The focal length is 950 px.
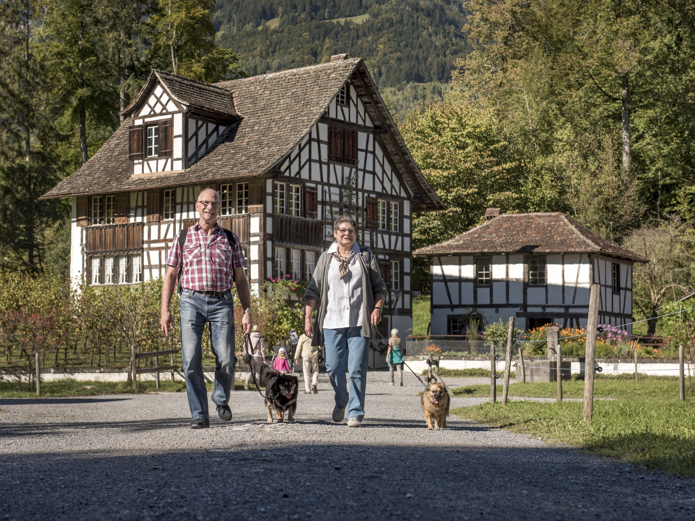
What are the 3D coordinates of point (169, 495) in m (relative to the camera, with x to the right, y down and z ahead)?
(-1.05, 1.39, 5.62)

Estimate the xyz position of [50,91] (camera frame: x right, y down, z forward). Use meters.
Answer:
(-15.18, -8.64, 48.67)

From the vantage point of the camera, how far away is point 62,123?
51.9 metres

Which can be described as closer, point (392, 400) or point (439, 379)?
point (439, 379)

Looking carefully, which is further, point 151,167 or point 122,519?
point 151,167

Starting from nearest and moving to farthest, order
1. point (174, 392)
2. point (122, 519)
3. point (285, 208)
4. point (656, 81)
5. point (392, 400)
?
point (122, 519)
point (392, 400)
point (174, 392)
point (285, 208)
point (656, 81)

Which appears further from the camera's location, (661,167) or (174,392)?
(661,167)

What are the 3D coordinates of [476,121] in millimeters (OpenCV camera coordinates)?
(6923, -7480, 51169)

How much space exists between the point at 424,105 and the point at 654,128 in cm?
1577

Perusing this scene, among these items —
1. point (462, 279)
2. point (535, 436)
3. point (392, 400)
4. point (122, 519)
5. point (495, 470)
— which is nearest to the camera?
point (122, 519)

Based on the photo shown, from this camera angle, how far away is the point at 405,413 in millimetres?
14396

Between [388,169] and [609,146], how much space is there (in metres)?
14.6

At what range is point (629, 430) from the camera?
34.0ft

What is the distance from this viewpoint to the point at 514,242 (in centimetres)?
4114

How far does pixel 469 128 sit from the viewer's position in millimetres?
50545

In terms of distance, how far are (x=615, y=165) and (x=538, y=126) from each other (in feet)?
22.7

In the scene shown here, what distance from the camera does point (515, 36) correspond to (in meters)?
58.3

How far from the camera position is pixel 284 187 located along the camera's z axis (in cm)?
3473

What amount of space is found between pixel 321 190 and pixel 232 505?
31.2 metres

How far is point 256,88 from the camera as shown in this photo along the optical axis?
3910 cm

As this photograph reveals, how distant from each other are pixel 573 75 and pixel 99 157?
2717cm

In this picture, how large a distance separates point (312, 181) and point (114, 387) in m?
14.3

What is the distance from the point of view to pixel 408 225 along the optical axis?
4087 centimetres
